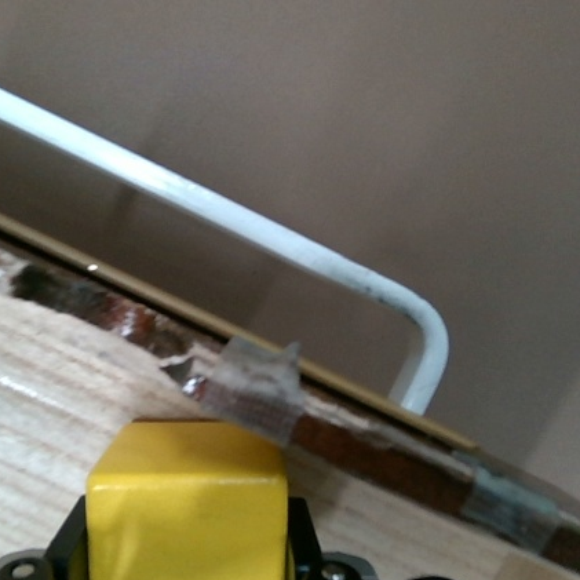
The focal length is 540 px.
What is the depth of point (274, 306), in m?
0.287
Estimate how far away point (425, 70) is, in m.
0.267
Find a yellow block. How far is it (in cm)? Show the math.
Position in the image: (186, 496)
Endpoints: (90, 539), (285, 539)
Size in the image = 285 − 90 = 195 px
Physical size ≈ 4.9 cm
Distance from the camera = focal length × physical size / size in the image = 540 × 4.9 / 195 = 13.6 cm
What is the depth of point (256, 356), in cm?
11.8
